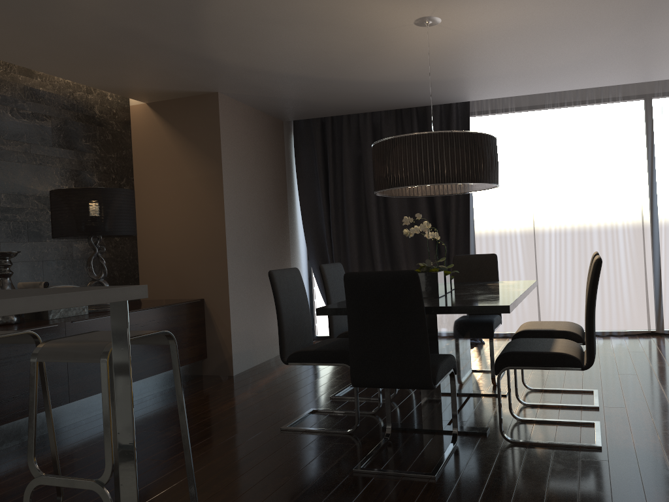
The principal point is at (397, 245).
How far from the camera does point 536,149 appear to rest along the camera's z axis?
20.2 feet

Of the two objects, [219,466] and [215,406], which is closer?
[219,466]

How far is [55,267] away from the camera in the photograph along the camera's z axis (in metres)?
4.52

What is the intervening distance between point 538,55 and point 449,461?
3163 millimetres

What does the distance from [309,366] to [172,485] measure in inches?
102

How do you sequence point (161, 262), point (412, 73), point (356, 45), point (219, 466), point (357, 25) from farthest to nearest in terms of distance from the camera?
1. point (161, 262)
2. point (412, 73)
3. point (356, 45)
4. point (357, 25)
5. point (219, 466)

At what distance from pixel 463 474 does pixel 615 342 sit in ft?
11.5

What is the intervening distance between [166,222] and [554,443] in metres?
3.90

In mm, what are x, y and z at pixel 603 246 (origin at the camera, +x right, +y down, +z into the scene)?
(2155, 9, 6024)

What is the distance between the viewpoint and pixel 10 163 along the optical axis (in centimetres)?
421

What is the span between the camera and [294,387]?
450 centimetres

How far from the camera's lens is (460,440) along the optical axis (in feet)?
10.3

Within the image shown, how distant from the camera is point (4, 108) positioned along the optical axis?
13.7ft

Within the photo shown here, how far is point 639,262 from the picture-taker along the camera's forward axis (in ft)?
19.5

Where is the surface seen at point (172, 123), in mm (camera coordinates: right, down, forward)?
(-2037, -1100, 5208)

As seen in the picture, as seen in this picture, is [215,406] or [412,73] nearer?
[215,406]

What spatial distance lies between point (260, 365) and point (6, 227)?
2.38m

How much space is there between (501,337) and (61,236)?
4294 millimetres

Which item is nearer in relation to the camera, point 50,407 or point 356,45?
point 50,407

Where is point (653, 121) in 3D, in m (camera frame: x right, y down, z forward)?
(2.64, -1.28, 5.93)

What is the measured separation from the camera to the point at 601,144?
606 cm

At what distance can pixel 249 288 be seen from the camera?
17.8ft

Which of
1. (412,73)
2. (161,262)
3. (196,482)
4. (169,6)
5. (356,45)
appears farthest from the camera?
(161,262)
